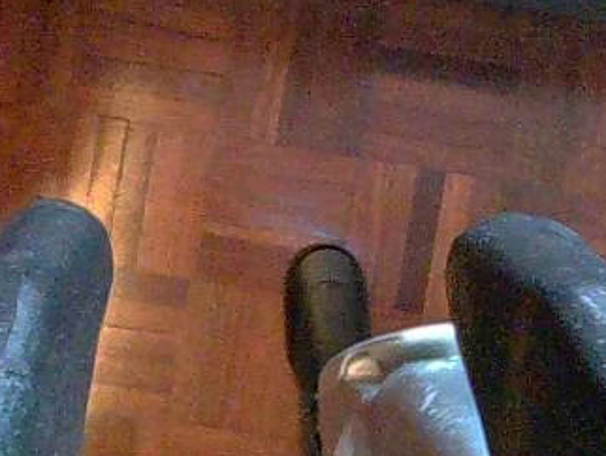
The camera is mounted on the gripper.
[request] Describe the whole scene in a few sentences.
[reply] The camera looks down on a wooden floor laid in blocks of short strips, with light falling on part of it. Two dark, rounded shapes, which look like knees in dark clothing, come in from the lower left and lower right. Between them are a black object with a rounded end, possibly a shoe, and a shiny, pale silvery item at the bottom edge.
[request] From where the camera stands, is pixel x=130, y=424 or pixel x=51, y=319 closer?
[reply] Pixel x=51, y=319.
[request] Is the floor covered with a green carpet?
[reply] No, the floor is bare wood.
[request] Need depth of the parquet floor at x=238, y=130 from the camera. A rough figure will do.
[reply] 65 centimeters.
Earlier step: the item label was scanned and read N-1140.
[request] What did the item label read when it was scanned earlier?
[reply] The label read N-1140.
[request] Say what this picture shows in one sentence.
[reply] It is a view looking down at a reddish-brown parquet floor, with dark rounded shapes that look like knees at the left and right and a black rounded object and a shiny pale item between them.
